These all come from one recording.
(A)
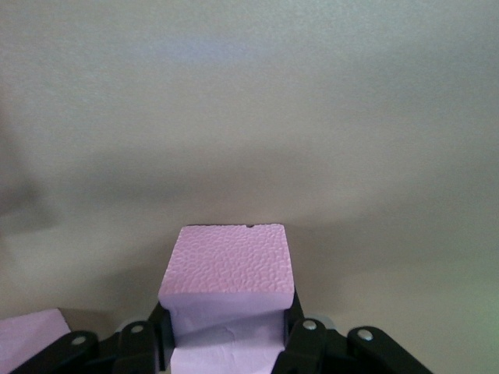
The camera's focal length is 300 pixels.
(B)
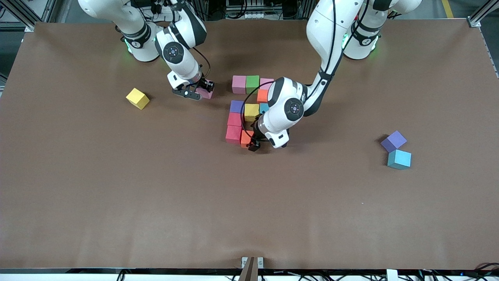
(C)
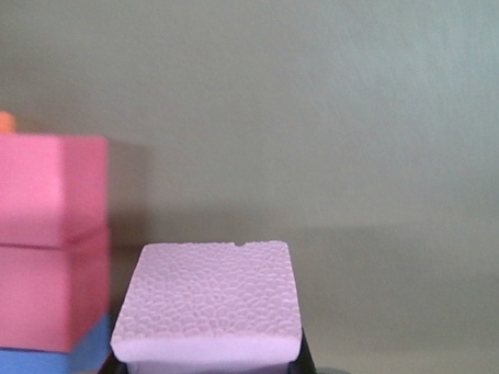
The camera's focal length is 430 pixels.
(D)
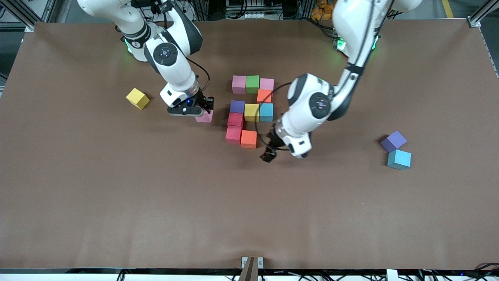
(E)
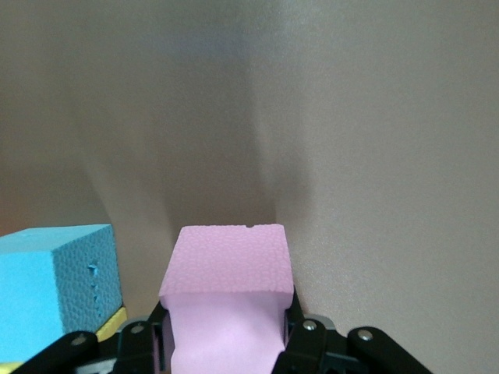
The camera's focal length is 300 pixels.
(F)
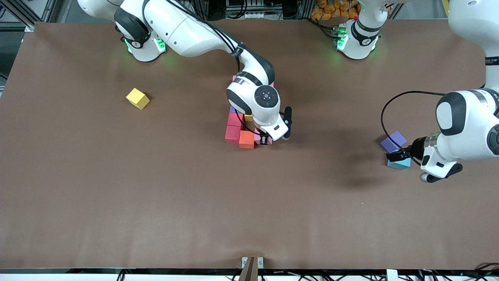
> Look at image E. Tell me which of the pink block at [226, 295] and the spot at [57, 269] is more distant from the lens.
spot at [57, 269]
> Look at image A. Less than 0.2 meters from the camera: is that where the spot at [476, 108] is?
Yes.
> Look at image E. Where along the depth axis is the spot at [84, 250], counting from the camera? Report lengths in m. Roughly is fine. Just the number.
0.17
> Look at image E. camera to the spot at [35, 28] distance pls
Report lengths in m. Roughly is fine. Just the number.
0.19
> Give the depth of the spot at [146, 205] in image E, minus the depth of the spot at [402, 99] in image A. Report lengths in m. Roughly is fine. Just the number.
0.05
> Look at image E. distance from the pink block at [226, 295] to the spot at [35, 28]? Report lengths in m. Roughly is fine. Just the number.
0.21
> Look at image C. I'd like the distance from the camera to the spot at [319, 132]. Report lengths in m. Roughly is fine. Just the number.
0.27
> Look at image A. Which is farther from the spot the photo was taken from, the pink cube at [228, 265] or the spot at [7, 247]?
spot at [7, 247]
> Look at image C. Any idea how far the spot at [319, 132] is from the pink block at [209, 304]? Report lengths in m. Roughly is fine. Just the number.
0.16
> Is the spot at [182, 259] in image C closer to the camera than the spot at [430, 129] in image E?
Yes.
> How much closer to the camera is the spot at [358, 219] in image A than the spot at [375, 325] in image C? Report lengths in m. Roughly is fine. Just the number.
0.10
